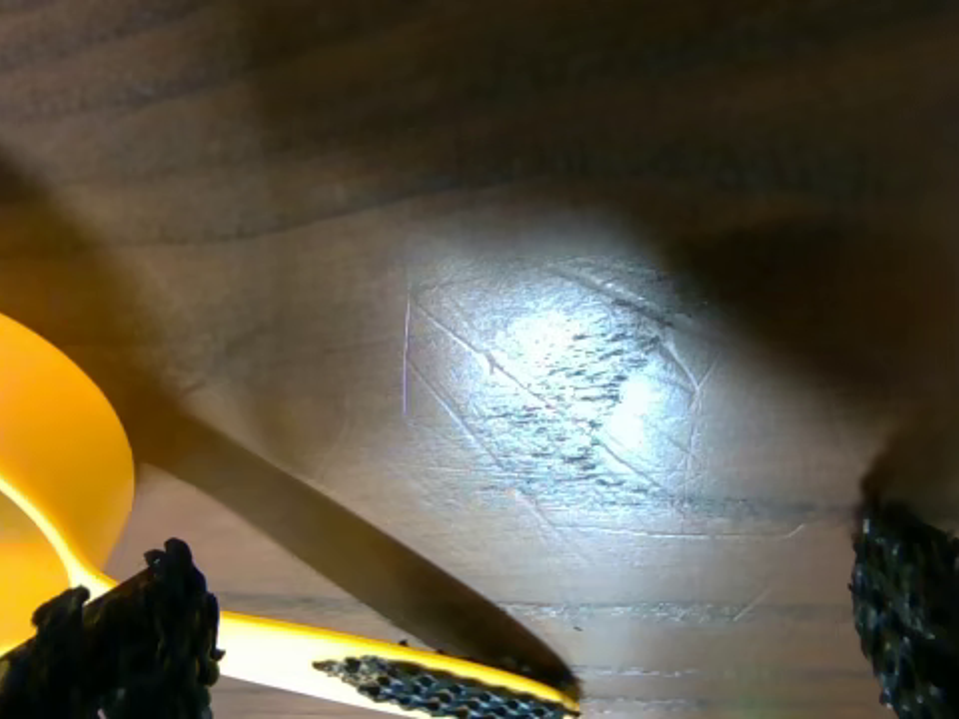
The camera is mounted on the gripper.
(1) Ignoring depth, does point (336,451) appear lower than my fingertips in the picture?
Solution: no
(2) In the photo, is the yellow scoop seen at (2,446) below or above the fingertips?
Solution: above
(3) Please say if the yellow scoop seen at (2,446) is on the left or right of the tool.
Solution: left
